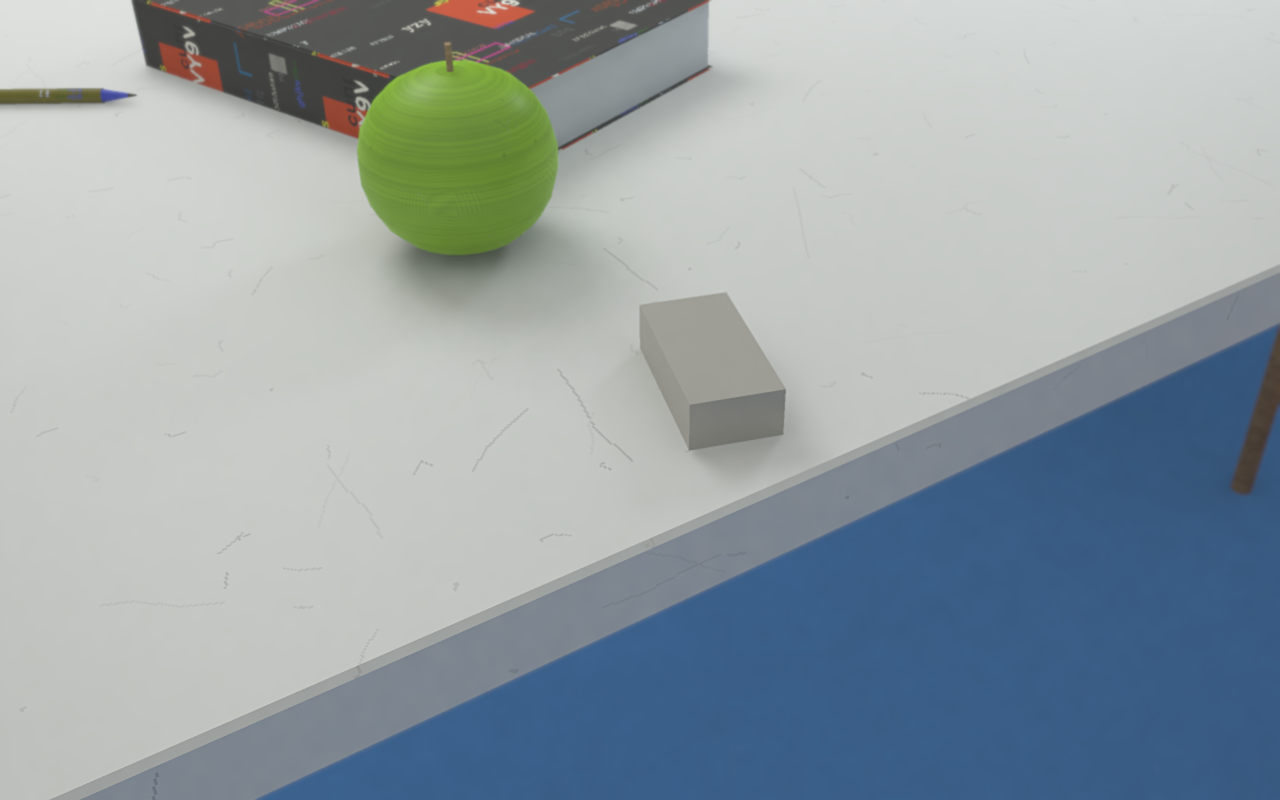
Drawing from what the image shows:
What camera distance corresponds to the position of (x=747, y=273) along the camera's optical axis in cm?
51.1

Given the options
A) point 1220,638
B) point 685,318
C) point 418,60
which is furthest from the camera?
point 1220,638

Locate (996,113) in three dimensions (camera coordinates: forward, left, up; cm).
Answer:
(62.9, -16.4, 13.2)

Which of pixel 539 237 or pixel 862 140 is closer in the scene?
pixel 539 237

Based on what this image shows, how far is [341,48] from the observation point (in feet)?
1.995

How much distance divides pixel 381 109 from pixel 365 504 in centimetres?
16.3

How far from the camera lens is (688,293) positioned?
49.9cm

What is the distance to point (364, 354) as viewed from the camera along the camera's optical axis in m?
0.469

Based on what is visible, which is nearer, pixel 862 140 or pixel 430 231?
pixel 430 231

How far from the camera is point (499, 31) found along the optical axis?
623mm

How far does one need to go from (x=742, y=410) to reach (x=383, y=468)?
0.111 metres

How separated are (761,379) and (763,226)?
135mm

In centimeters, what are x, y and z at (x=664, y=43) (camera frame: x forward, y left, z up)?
(64.1, -1.2, 16.7)

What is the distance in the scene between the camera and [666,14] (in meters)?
0.639

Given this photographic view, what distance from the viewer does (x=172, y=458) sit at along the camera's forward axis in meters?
0.422

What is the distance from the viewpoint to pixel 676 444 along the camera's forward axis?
42.4cm

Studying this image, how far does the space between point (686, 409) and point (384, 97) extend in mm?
173
